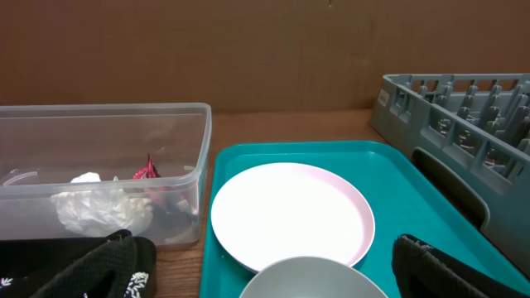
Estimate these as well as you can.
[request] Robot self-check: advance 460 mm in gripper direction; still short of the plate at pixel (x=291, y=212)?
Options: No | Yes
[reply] No
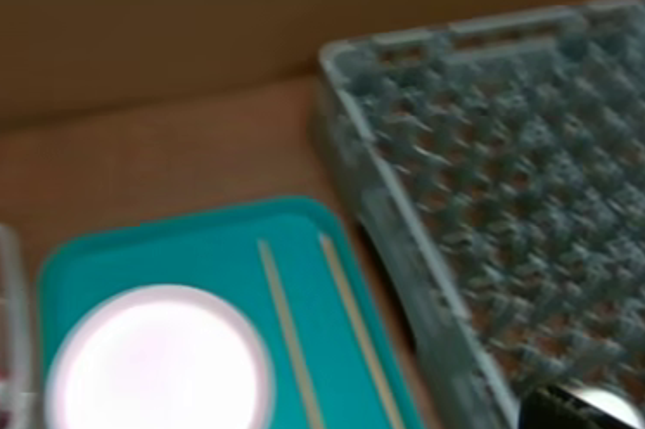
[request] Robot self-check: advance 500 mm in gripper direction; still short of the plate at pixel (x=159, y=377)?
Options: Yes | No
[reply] No
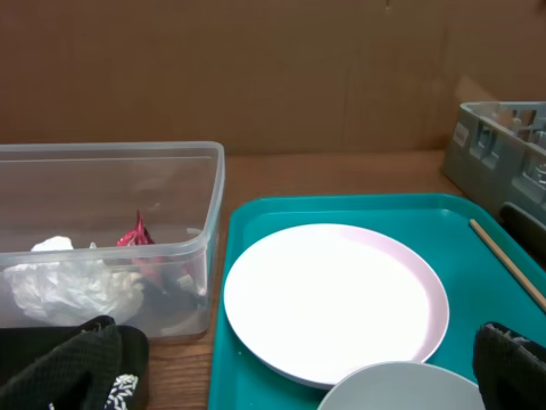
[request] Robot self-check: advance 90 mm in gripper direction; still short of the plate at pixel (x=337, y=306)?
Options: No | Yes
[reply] Yes
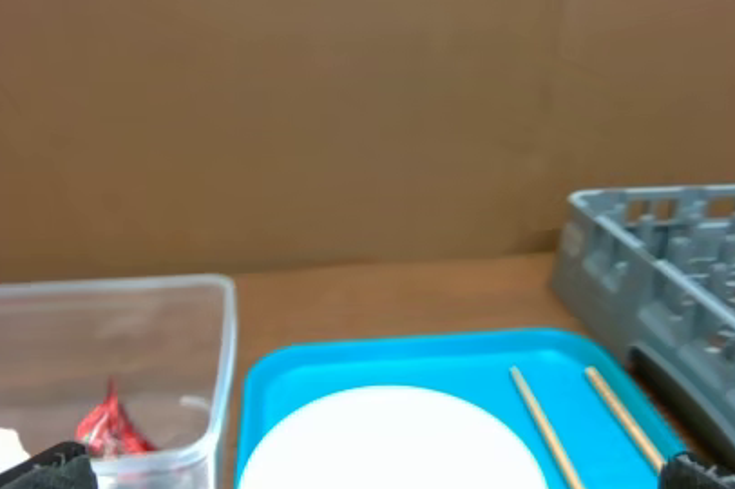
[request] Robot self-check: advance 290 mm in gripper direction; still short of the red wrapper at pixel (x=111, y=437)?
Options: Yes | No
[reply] No
